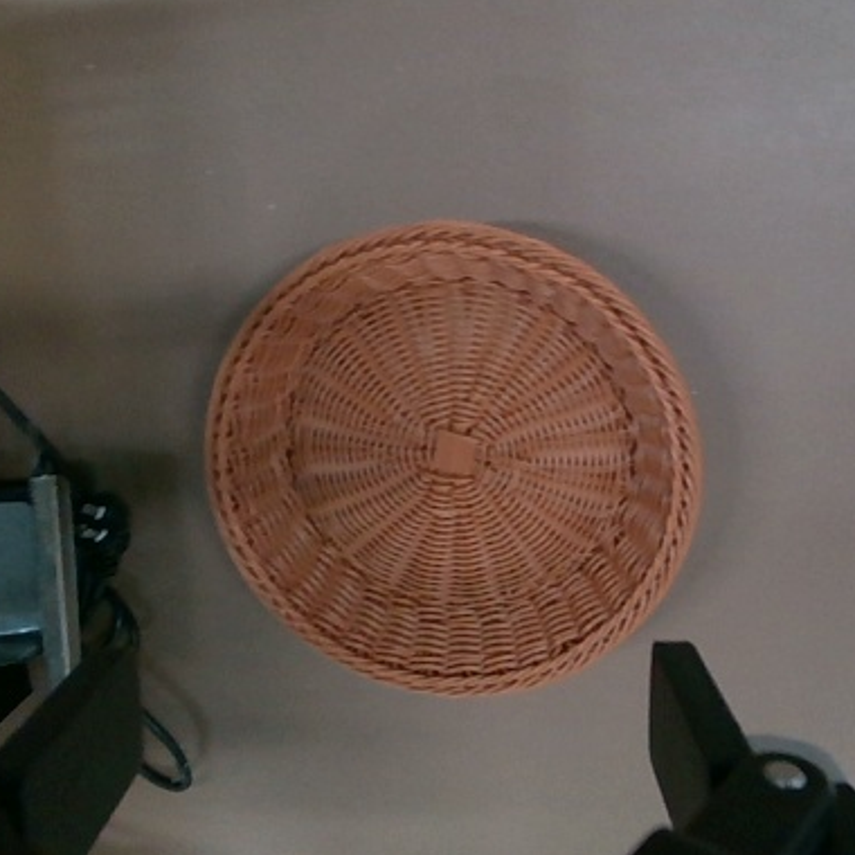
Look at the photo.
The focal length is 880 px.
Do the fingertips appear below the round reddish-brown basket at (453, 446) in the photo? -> Yes.
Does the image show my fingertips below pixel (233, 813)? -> No.
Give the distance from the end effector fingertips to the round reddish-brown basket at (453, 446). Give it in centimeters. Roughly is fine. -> Roughly 39 centimetres.
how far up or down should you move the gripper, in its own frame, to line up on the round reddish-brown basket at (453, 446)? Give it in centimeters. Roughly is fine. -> 7 centimetres down.
